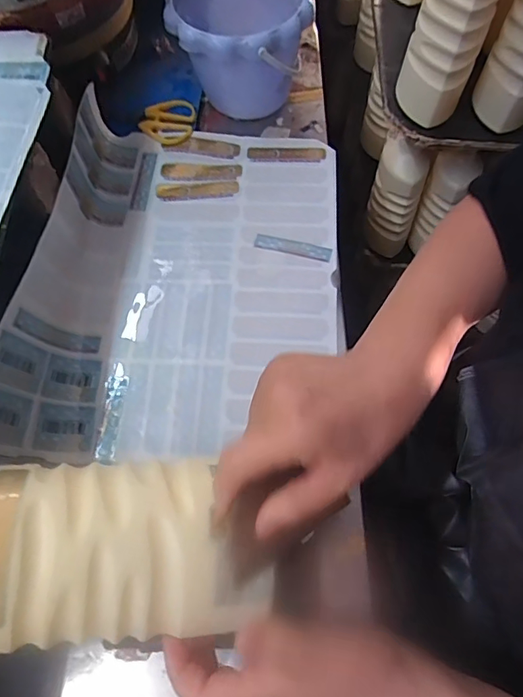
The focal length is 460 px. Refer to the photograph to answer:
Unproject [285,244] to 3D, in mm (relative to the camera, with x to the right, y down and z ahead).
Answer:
(30, -112, 507)

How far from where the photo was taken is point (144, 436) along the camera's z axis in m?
0.432

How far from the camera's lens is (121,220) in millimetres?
540

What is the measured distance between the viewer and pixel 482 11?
42.5 centimetres

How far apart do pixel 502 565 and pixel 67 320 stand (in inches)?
16.84

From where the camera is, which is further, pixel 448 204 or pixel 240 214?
pixel 448 204

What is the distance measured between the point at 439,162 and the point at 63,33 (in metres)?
0.472

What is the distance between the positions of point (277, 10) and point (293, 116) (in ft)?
0.355

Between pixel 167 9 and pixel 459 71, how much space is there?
0.314 m

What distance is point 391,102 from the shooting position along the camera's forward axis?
54.6cm

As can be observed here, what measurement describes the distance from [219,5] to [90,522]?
58.3cm

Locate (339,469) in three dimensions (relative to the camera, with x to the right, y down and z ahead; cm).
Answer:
(4.4, 6.7, 24.5)

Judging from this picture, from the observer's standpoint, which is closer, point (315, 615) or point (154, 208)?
point (315, 615)

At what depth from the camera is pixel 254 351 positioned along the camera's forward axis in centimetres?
45.5

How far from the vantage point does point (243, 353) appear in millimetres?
455

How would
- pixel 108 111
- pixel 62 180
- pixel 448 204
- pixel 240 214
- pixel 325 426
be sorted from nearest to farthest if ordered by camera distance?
1. pixel 325 426
2. pixel 62 180
3. pixel 240 214
4. pixel 108 111
5. pixel 448 204

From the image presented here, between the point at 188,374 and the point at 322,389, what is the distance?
229 mm

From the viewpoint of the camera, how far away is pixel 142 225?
1.741 feet

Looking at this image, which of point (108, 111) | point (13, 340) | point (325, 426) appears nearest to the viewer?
point (325, 426)

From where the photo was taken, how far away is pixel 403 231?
719 mm

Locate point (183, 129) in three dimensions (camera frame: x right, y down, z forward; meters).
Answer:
(-0.089, -0.262, 0.576)

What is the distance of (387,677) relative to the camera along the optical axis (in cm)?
24.2

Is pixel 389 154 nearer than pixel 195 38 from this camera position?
No
